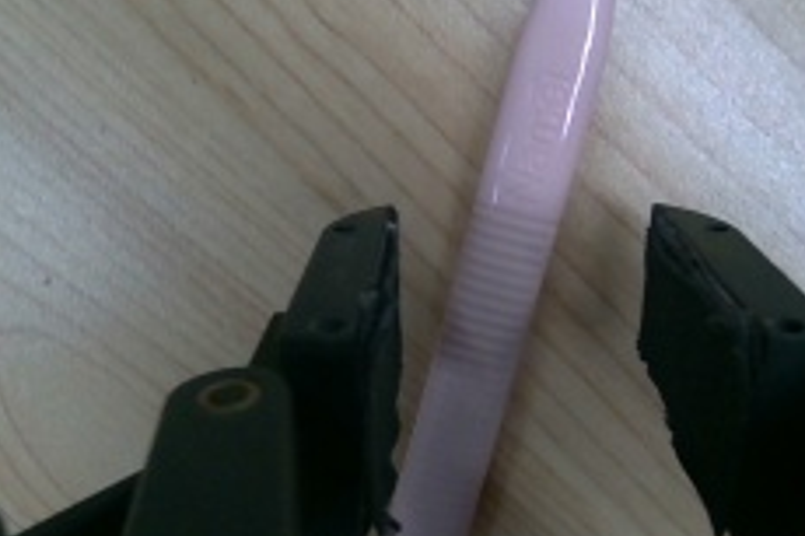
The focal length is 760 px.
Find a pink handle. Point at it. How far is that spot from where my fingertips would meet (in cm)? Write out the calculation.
Where the fingertips would meet: pixel (516, 282), depth ≈ 11.2 cm
Pink handle: pixel (540, 120), depth ≈ 11.6 cm
Ahead = object depth - fingertip depth = 11.6 - 11.2 = 0.4 cm
Right of the fingertips ≈ 0.4 cm
Down from the fingertips ≈ -2.4 cm
Distance = sqrt(ahead^2 + right^2 + down^2) = sqrt(0.4^2 + 0.4^2 + (-2.4)^2) = 2.5 cm
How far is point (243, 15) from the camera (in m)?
0.118
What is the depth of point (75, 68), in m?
0.120
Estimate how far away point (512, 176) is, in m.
0.117
